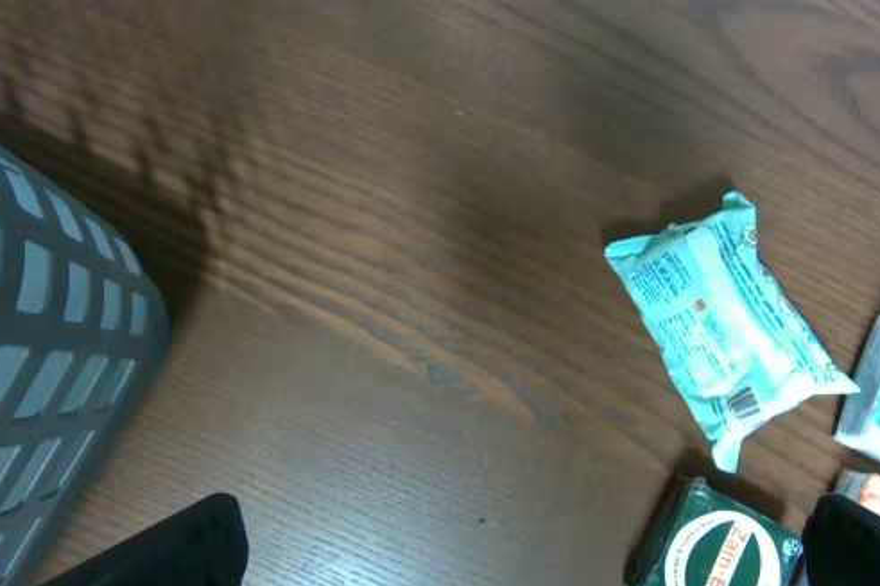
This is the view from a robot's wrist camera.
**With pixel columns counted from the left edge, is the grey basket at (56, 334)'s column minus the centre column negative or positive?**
Negative

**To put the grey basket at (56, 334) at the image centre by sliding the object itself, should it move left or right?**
Right

